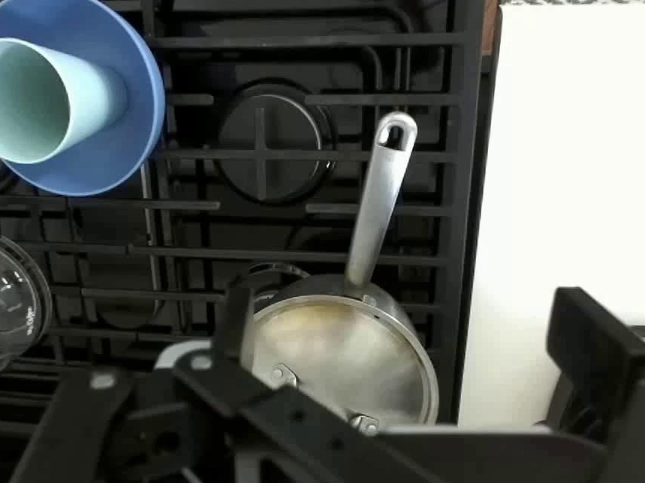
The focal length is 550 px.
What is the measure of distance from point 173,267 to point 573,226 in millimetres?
406

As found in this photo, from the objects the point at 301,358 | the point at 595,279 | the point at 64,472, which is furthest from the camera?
the point at 595,279

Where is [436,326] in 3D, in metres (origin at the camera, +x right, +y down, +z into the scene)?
(0.115, 0.086, 0.563)

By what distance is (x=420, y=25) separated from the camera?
0.498 meters

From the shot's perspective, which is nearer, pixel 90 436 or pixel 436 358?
pixel 90 436

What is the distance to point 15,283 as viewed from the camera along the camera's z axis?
0.542 m

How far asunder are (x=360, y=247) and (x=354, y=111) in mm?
160

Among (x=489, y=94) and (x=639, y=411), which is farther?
(x=489, y=94)

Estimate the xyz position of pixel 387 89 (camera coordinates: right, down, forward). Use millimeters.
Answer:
(61, -143, 521)

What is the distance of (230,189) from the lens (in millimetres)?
563

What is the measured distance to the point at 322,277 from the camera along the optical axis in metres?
0.494

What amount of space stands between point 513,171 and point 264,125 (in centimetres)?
24.4

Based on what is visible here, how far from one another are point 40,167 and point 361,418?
1.193 feet

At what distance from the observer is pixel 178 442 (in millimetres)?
114

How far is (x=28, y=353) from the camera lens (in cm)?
64.1

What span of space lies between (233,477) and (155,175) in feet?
1.635

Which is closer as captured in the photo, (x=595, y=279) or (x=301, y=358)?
(x=301, y=358)

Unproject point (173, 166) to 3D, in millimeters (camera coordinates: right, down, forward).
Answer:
(-152, -76, 556)

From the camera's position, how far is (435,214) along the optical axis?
52.2cm

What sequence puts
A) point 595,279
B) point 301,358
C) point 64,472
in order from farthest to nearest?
point 595,279 > point 301,358 > point 64,472

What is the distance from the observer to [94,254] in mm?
591

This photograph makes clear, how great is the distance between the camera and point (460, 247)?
1.740 ft

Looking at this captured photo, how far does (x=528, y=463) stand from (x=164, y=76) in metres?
0.518
